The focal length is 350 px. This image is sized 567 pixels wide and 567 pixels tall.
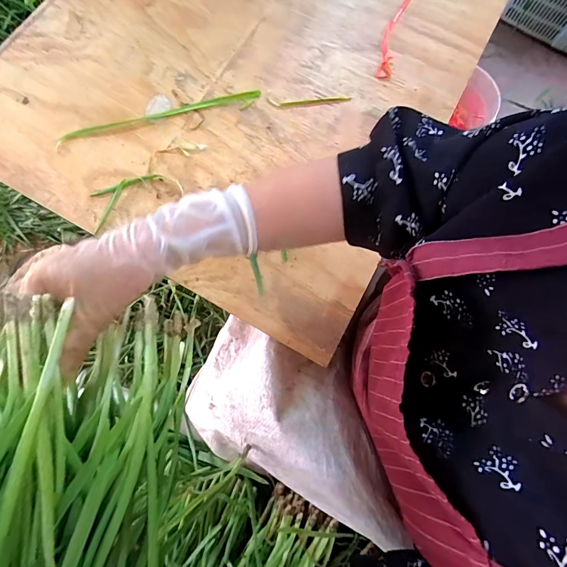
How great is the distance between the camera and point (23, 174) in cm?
43.4

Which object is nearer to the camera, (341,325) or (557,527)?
(557,527)

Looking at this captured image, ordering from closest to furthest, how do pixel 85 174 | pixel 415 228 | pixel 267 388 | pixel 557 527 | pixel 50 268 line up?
pixel 557 527 → pixel 50 268 → pixel 415 228 → pixel 267 388 → pixel 85 174

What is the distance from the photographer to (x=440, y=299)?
0.261 meters

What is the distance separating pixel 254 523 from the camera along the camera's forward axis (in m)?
0.437

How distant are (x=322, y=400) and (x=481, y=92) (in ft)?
3.107

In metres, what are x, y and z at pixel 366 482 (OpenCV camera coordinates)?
(0.082, 0.195, 0.366)

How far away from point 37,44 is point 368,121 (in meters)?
0.486

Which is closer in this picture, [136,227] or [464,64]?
[136,227]

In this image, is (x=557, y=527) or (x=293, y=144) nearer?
(x=557, y=527)

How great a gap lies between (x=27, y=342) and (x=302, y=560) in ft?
1.230

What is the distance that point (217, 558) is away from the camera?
43.7 cm

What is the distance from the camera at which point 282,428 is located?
0.380m

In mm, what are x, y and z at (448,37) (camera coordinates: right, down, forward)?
(249, -372, 496)

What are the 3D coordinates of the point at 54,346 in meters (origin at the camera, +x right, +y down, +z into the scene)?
(-0.121, 0.033, 0.188)

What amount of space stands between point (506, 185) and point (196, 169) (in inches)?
13.93

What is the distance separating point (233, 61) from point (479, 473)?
1.740ft

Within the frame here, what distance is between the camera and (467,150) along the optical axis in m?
0.225

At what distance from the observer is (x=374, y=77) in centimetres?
47.5

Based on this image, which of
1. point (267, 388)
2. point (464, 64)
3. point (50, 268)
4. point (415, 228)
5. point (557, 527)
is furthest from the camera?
point (464, 64)

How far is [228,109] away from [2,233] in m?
0.859

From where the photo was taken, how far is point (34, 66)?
18.37 inches

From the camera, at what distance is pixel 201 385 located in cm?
46.8
